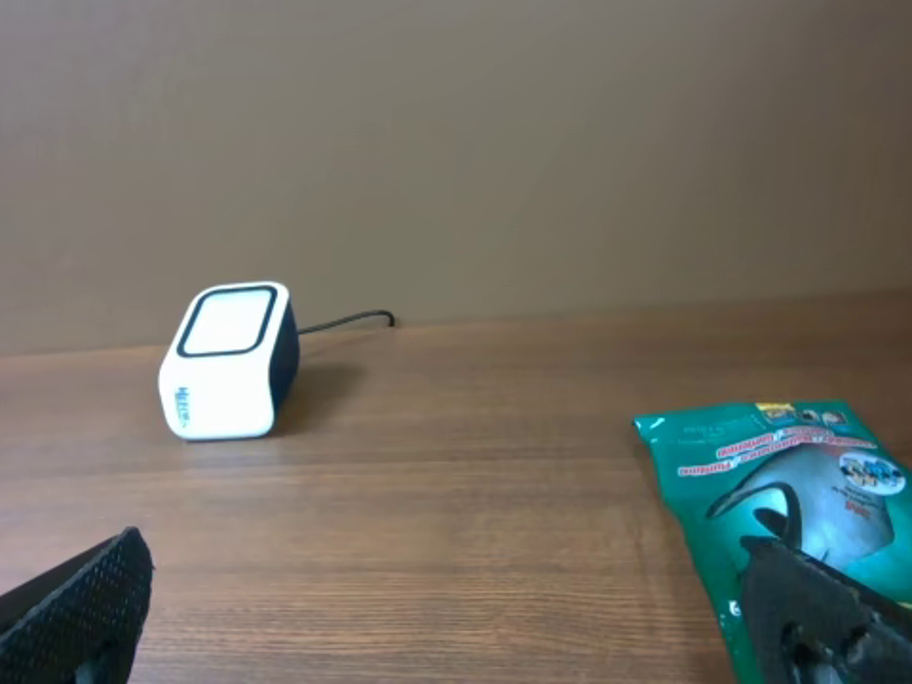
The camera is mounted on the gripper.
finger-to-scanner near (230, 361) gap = 16.0 inches.
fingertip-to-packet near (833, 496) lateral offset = 7.9 inches to the right.
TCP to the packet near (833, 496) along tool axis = 7.4 inches.
